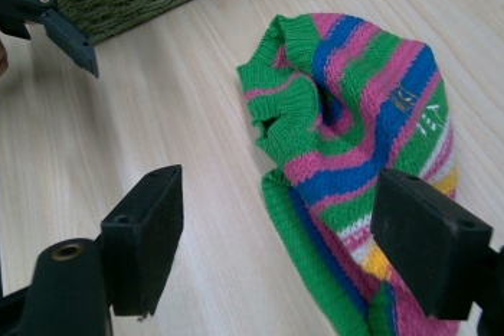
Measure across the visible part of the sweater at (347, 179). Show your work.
True size ≈ 11.0 cm
Endpoints: (264, 196), (453, 158)
Size in pixels = sqrt((453 - 264)^2 + (196 - 158)^2) = 193 px
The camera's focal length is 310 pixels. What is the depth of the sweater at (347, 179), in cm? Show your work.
Depth = focal length * true size / size in pixels = 310 * 11.0 / 193 = 17.7 cm
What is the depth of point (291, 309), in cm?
18.6
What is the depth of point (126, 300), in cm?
6.9
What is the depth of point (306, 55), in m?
0.196
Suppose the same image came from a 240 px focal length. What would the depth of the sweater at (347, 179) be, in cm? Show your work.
Depth = focal length * true size / size in pixels = 240 * 11.0 / 193 = 13.7 cm
